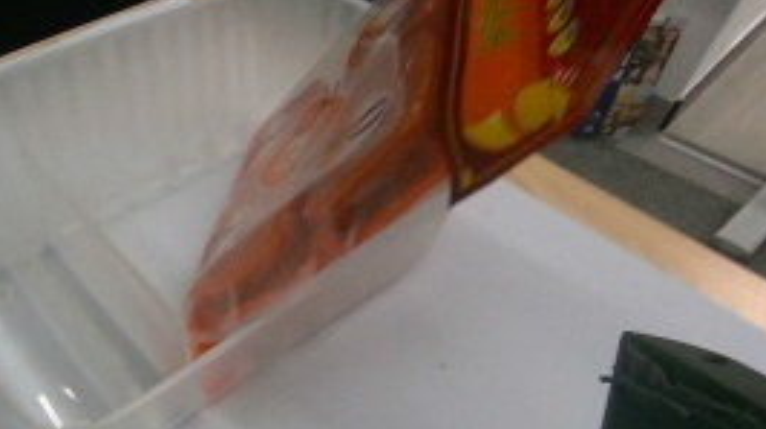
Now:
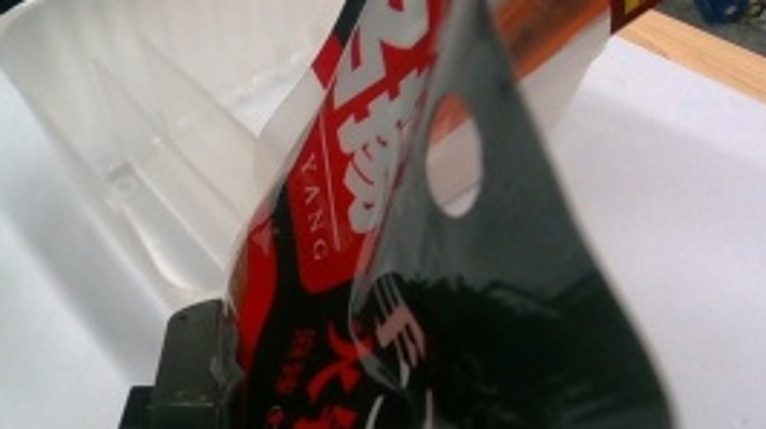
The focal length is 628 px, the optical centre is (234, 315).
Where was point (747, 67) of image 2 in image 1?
[595, 203]
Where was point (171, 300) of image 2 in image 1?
[40, 423]
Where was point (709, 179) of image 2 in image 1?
[566, 311]
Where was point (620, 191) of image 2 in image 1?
[488, 319]
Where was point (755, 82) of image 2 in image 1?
[602, 217]
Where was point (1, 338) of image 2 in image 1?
out of view
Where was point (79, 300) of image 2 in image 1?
out of view
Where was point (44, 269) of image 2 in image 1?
out of view
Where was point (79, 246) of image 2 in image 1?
out of view
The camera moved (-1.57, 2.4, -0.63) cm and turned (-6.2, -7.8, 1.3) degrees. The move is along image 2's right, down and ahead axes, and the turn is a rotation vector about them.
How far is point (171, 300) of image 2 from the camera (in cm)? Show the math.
Match in image 1: (40, 423)
Lens distortion: small
Without the rotation = (40, 423) rotated by (6.2, 7.8, -1.3) degrees = (134, 355)
Parallax in y = 355 - 300 = 55 px
Pixels from centre = 355 - 315 = 40 px
Depth = (focal length * move down - pixels from centre * move ahead) / parallax = (628 * 2.4 - 40 * (-0.63)) / 55 = (1507.2 - (-25.2)) / 55 = 1532.4 / 55 = 27.9 cm
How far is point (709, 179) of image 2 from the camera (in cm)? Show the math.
Match in image 1: (566, 311)
Lens distortion: small
Without the rotation = (566, 311) rotated by (6.2, 7.8, -1.3) degrees = (687, 230)
Parallax in y = 230 - 179 = 51 px
Pixels from centre = 230 - 315 = -85 px
Depth = (focal length * move down - pixels from centre * move ahead) / parallax = (628 * 2.4 - (-85) * (-0.63)) / 51 = (1507.2 - 53.55) / 51 = 1453.65 / 51 = 28.5 cm
